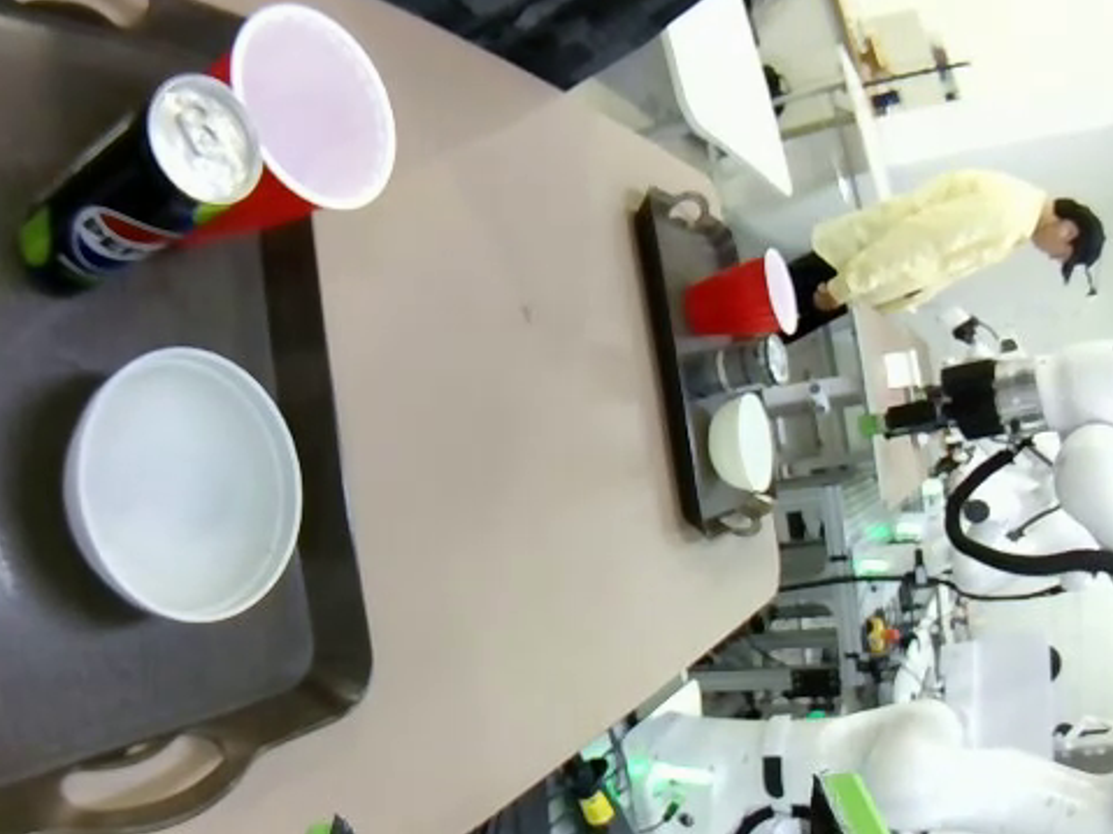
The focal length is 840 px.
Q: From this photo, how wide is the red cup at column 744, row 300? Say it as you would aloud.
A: eight centimetres
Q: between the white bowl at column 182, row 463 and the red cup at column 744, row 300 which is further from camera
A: the red cup
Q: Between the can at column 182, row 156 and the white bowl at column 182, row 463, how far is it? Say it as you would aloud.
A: fifteen centimetres
